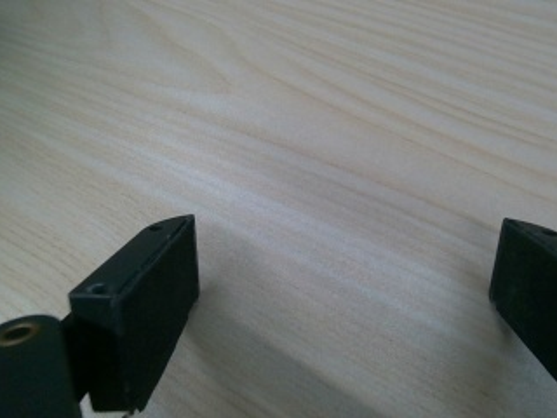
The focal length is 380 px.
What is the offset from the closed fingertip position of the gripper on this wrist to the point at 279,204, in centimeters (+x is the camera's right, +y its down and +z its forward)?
(-1.7, -0.8, 0.6)

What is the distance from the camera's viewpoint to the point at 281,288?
0.104m

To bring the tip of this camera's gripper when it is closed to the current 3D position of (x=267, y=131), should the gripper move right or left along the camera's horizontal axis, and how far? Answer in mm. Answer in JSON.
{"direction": "left", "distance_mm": 21}

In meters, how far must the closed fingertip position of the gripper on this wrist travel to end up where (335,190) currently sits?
0.014

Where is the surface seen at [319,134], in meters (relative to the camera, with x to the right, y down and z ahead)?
(0.014, -0.025, 0.129)

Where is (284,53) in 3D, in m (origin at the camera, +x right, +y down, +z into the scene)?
(0.003, -0.062, 0.150)

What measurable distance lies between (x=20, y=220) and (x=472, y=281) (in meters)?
0.134

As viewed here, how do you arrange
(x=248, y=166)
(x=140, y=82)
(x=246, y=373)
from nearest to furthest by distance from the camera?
(x=246, y=373) → (x=248, y=166) → (x=140, y=82)

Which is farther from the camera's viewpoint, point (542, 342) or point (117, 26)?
point (117, 26)

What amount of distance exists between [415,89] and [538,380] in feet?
0.329

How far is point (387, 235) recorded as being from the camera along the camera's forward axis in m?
0.110

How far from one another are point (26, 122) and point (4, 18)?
0.210 feet

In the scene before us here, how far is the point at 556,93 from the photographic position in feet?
0.431

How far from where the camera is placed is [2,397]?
0.143ft

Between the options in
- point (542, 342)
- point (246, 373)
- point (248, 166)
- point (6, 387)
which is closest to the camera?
point (6, 387)

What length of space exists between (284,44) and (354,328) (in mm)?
113

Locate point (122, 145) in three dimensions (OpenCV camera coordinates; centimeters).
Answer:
(-5.2, -2.2, 13.2)

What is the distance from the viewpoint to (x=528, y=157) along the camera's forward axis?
0.119m

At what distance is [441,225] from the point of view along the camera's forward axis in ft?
0.360

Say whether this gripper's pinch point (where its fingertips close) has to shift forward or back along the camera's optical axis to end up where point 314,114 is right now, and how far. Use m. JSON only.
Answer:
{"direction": "forward", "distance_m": 0.023}

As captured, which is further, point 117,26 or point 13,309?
point 117,26

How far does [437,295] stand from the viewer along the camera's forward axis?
0.100 meters

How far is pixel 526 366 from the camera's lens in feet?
0.293

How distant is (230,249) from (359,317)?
1.61 inches

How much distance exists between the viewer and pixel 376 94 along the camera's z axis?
0.447ft

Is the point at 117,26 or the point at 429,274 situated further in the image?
the point at 117,26

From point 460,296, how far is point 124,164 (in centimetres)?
11.1
